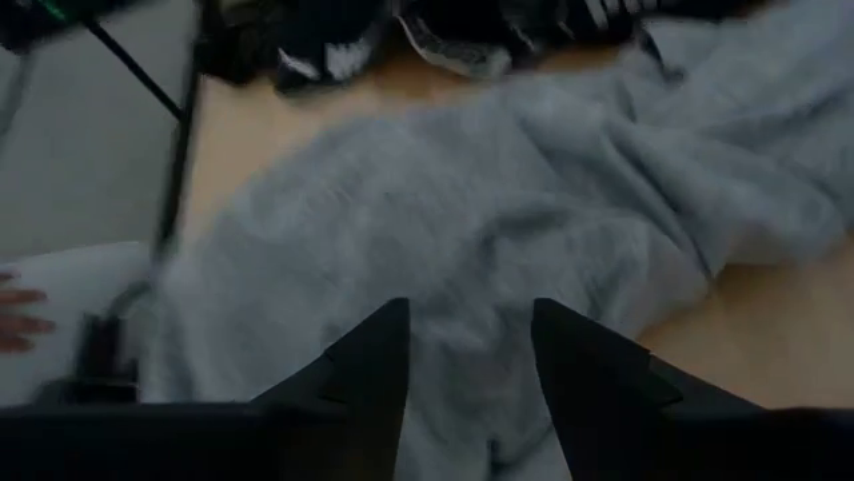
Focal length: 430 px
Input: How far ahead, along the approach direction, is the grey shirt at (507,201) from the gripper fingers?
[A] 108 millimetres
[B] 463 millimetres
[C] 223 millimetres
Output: [A] 108 millimetres
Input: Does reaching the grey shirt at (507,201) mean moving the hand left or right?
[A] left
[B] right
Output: [B] right
